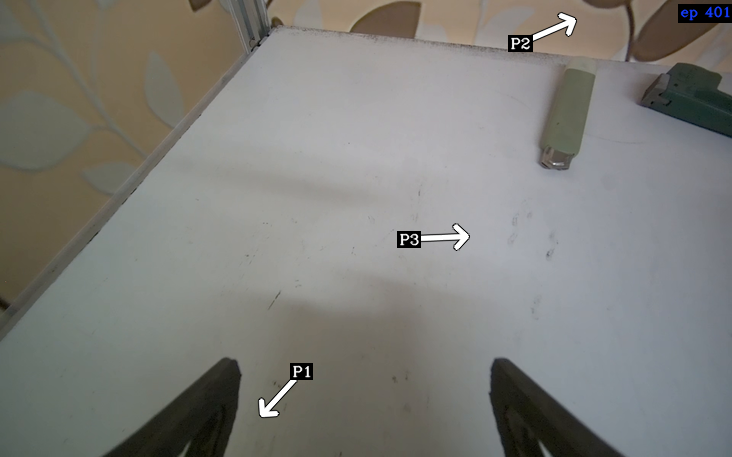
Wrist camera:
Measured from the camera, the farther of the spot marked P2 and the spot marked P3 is the spot marked P2.
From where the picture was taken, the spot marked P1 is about 127mm away.
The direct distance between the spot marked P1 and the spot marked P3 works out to 155mm.
